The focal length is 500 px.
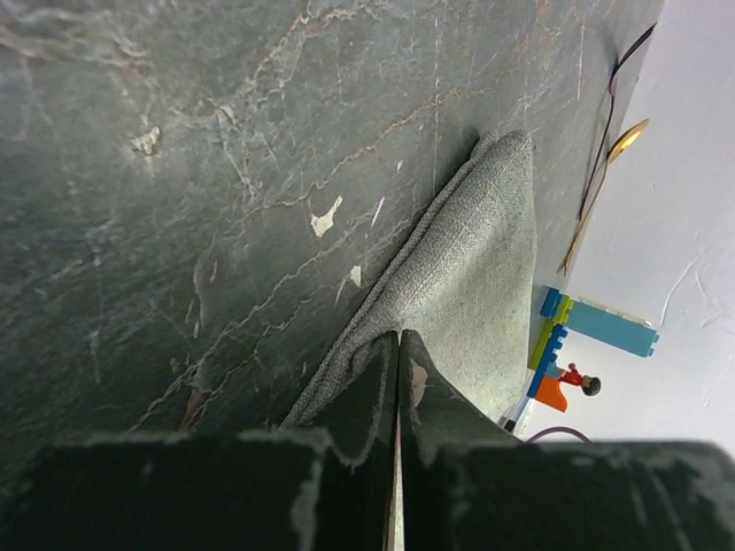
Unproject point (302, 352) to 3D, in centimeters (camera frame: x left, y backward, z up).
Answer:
(1.5, -11.9, -1.8)

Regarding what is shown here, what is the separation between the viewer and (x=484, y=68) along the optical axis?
0.505ft

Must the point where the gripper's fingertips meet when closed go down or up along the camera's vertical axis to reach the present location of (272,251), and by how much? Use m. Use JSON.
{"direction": "up", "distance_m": 0.024}

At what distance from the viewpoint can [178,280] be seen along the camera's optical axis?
7.9 centimetres

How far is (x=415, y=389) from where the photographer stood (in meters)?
0.10

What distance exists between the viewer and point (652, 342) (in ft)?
1.70

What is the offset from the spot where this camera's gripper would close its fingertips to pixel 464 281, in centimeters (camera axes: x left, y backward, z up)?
(-2.2, -0.8, 1.7)

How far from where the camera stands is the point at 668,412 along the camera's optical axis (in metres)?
0.70

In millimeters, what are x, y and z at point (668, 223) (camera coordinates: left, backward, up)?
(-395, -620, 69)

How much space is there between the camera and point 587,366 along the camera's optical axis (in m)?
0.75

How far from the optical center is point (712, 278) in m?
0.61

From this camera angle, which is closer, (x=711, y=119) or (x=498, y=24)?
(x=498, y=24)

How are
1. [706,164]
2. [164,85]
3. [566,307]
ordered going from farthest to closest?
[706,164]
[566,307]
[164,85]

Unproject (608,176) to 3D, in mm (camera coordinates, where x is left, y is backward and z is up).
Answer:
(-321, -638, 133)

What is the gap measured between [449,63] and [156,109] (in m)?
0.09

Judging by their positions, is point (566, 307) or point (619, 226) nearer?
point (566, 307)

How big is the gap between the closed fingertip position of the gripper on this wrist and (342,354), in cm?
2.3

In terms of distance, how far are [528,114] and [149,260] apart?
18.9 centimetres

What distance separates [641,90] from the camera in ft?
1.93

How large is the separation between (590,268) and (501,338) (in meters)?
0.54

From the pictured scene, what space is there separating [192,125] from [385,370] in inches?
2.45

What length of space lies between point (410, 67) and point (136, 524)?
0.356 feet

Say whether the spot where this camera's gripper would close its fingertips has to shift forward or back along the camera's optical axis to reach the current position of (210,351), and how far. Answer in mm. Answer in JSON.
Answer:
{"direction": "back", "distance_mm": 57}

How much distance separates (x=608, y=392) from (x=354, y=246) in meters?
0.75

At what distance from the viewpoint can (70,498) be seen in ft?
0.11

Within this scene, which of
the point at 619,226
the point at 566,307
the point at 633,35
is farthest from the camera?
the point at 619,226
